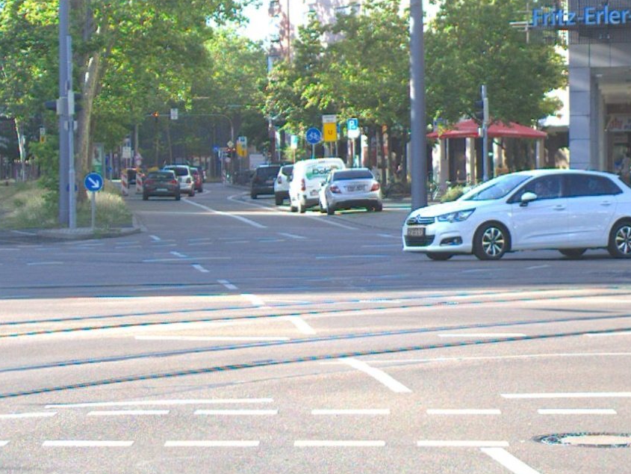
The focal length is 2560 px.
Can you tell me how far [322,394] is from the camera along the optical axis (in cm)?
1747

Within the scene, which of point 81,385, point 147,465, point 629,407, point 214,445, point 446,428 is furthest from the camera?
point 81,385

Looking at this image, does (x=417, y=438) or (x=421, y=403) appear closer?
(x=417, y=438)

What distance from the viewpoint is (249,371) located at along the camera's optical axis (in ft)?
65.2

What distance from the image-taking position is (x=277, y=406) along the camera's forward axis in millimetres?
16649

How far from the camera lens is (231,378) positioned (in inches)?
754

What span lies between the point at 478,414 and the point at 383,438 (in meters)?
1.48

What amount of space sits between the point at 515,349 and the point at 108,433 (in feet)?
23.2

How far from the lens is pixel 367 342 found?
22.5 metres

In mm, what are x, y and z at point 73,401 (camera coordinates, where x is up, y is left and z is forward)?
(-1107, 1646, 17427)

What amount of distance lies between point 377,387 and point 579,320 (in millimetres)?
8017

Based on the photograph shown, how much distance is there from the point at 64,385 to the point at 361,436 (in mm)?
4263

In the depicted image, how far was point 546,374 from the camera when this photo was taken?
18904 millimetres

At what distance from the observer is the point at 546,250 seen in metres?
41.4

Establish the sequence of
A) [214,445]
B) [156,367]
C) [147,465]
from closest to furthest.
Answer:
[147,465] → [214,445] → [156,367]

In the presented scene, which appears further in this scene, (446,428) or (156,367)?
(156,367)

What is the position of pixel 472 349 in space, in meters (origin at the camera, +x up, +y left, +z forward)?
(-0.95, -1.34, 21.84)

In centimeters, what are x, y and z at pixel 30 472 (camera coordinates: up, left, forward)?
(-119, 144, 1297)

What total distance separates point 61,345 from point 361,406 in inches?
243

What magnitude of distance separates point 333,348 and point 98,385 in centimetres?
332

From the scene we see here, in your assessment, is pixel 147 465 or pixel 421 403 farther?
pixel 421 403

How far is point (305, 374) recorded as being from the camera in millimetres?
19247

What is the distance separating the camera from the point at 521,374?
61.5 ft
